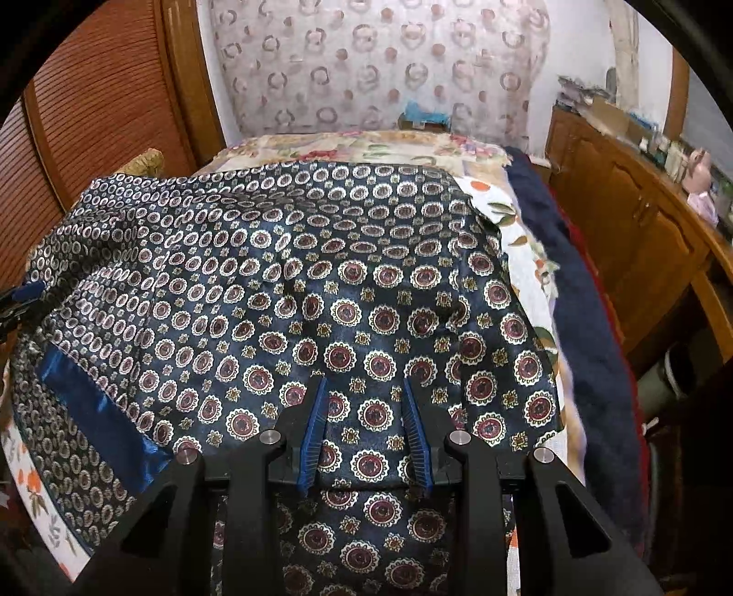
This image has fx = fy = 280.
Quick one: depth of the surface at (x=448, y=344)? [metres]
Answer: Somewhere near 0.136 metres.
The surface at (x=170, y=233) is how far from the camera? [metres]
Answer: About 0.228 metres from the camera.
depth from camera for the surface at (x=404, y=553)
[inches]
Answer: Looks like 3.5 inches.
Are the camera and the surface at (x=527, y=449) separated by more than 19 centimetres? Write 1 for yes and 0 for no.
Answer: 0
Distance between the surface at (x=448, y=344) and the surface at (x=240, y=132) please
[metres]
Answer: They're about 2.617 metres apart.
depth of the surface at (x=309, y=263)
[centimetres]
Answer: Maybe 17.7 centimetres.
